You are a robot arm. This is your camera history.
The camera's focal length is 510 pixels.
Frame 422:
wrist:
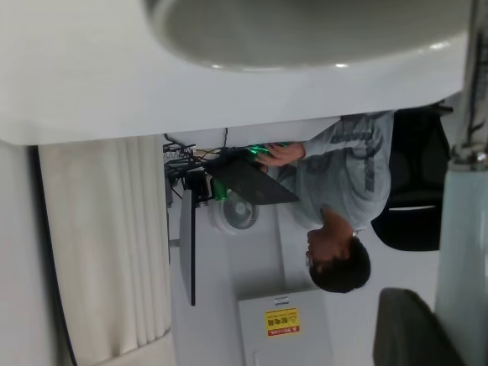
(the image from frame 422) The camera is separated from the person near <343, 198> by 1.91 meters.
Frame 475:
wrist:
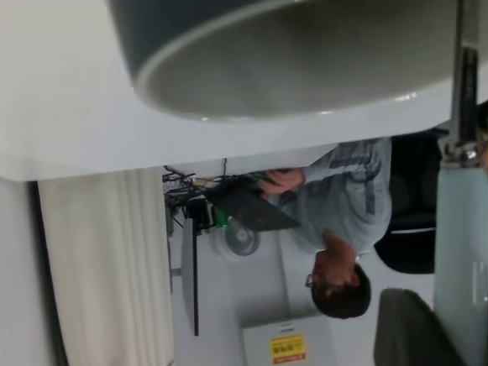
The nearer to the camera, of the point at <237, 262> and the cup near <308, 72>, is the cup near <308, 72>.
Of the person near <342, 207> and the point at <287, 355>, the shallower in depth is the person near <342, 207>.
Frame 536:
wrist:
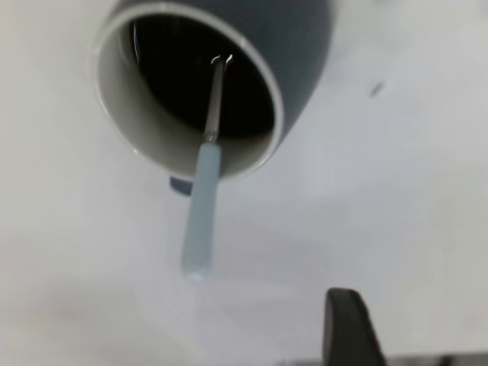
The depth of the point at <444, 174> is 0.31 meters.
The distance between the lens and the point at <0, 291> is 0.55 meters.
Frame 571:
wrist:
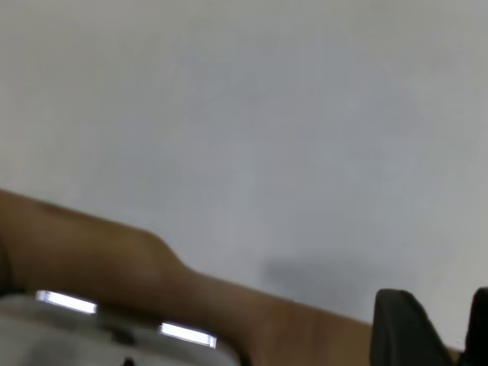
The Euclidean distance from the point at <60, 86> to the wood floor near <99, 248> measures 0.17 meters.
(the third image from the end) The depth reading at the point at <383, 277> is 2.89 meters.
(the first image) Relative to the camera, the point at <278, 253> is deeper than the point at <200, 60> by 2.94 meters.
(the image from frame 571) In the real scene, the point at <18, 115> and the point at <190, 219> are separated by 0.20 meters, point to point.
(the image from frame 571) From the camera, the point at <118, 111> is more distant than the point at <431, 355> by 0.42 meters.
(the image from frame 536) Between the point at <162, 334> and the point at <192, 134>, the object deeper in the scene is the point at <162, 334>.
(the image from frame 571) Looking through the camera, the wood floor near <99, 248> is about 0.50 meters away.
